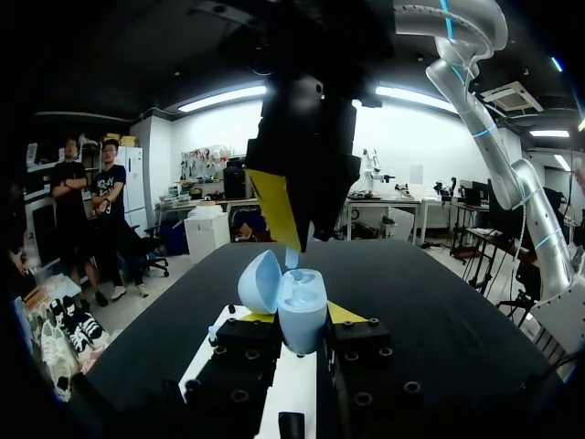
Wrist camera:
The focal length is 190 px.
Is the small pale earbud at column 292, row 257 nearer than 7 cm to the camera or not?
No.
Is the case at column 301, row 306 nearer than 20 cm to the camera or not?
Yes.
Is the spot at column 438, row 201 nearer than 550 cm to the camera or not?
Yes.
Is the spot at column 264, row 251 nearer than 30 cm to the camera or not?
No.
